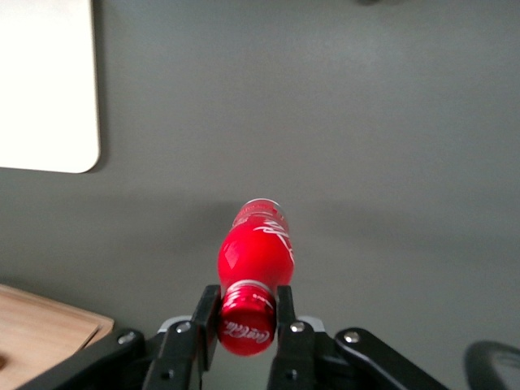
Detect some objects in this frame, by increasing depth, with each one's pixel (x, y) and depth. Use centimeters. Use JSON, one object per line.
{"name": "white board", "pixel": [49, 121], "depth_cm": 41.8}
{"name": "wooden board", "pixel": [37, 333], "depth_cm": 42.3}

